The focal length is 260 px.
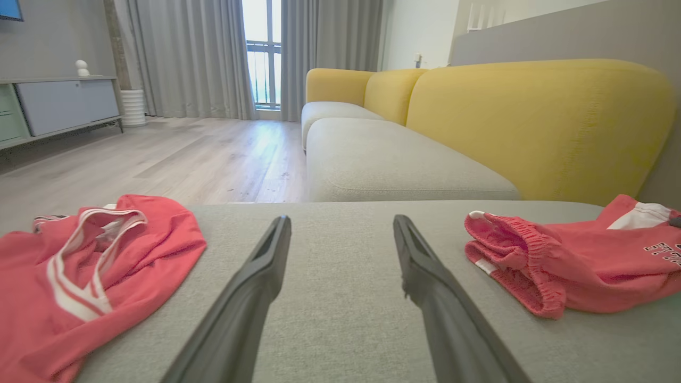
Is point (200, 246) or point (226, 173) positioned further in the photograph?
point (226, 173)

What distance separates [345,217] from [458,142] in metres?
0.880

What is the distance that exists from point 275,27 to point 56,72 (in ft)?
7.562

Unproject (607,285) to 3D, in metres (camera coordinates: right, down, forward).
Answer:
(0.242, 0.074, 0.222)

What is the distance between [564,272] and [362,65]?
3.748 metres

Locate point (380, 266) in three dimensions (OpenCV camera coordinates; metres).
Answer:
(0.043, 0.068, 0.277)

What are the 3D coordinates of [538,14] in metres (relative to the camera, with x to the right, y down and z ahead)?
(1.075, -1.028, 1.338)

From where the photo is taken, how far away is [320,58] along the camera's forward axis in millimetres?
3345

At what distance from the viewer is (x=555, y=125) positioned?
65.3cm

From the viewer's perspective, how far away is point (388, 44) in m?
3.005

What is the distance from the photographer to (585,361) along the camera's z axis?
0.633 ft

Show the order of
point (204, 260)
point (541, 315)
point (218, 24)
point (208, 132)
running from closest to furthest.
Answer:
point (541, 315) < point (204, 260) < point (208, 132) < point (218, 24)

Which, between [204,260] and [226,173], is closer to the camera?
[204,260]

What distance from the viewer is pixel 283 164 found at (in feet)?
6.113

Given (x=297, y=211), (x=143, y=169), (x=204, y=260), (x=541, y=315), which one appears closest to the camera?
(x=541, y=315)

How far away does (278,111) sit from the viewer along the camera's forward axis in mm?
3597

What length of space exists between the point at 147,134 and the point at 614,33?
3150 mm

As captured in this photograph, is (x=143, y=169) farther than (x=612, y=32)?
Yes

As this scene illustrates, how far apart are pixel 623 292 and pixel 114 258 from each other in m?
0.487

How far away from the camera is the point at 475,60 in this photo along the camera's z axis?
1.457m

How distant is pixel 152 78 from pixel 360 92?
265.0 cm

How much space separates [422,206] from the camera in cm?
44.6

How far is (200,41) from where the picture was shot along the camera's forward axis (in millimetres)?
3108
